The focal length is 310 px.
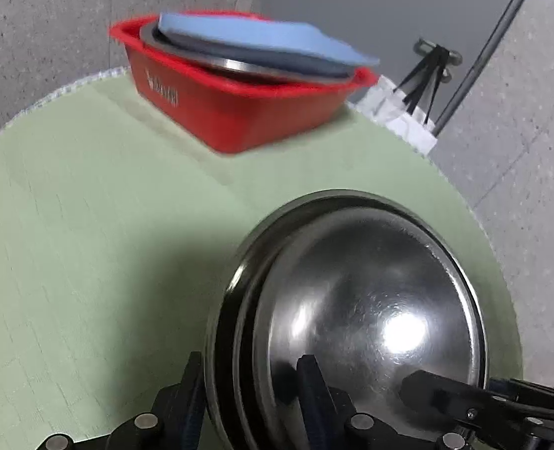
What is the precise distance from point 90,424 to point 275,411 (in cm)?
14.5

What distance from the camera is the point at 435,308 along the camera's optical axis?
0.157 m

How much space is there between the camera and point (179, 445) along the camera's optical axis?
6.3 centimetres

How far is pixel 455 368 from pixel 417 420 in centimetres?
4.5

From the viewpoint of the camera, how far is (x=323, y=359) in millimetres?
128

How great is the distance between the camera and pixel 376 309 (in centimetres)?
14.7

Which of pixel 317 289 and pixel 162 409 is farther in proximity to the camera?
pixel 317 289

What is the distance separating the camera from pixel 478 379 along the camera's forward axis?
140 mm

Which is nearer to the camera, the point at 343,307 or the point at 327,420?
the point at 327,420

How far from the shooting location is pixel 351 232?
0.145m

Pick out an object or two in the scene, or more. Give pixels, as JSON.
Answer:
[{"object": "blue plate", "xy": [261, 41]}, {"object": "red tub", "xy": [251, 100]}, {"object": "round green table", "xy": [61, 260]}]

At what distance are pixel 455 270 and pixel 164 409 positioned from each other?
0.556ft

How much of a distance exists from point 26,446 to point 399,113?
121.9 centimetres

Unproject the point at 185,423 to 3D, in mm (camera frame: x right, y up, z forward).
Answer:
(-25, -56, 72)

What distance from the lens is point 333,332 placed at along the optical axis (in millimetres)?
135

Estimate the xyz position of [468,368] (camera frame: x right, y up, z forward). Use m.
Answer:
(0.118, -0.079, 0.145)

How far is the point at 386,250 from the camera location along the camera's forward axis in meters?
0.153
